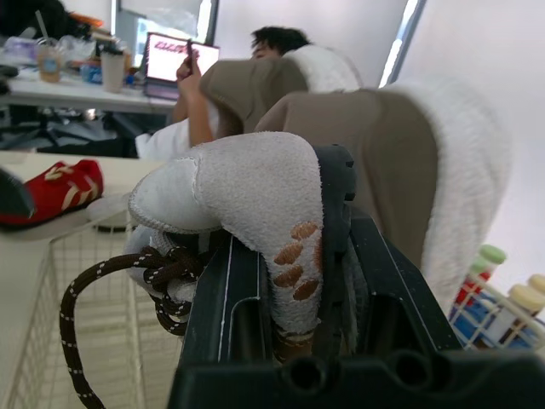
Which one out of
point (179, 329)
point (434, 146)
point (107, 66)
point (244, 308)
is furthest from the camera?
point (107, 66)

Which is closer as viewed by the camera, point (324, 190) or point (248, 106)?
point (324, 190)

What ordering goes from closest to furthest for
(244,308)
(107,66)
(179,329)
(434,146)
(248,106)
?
(244,308) < (179,329) < (434,146) < (248,106) < (107,66)

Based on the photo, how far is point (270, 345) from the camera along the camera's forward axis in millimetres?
63

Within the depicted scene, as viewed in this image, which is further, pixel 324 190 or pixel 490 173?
pixel 490 173

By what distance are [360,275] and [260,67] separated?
8.49 inches

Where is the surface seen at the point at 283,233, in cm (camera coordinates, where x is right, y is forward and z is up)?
(0.2, 6.7, -0.6)

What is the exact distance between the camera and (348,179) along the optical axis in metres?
0.077

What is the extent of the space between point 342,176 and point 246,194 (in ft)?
0.079

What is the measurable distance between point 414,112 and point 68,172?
1.736 ft

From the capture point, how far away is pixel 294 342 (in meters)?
0.074

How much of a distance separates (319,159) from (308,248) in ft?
0.072

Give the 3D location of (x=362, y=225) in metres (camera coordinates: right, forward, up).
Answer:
(0.020, 0.077, -0.004)

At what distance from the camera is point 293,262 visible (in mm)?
68

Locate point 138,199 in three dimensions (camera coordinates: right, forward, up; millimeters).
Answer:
(-34, 82, 2)

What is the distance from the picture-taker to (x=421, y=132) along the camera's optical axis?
0.461ft

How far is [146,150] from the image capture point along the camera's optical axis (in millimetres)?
1138

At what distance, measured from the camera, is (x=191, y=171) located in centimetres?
7.0

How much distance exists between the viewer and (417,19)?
1.011 meters

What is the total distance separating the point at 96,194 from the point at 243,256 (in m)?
0.567

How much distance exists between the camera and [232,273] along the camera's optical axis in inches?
2.50

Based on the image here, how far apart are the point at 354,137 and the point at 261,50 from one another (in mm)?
1197

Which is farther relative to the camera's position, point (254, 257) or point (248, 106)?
point (248, 106)
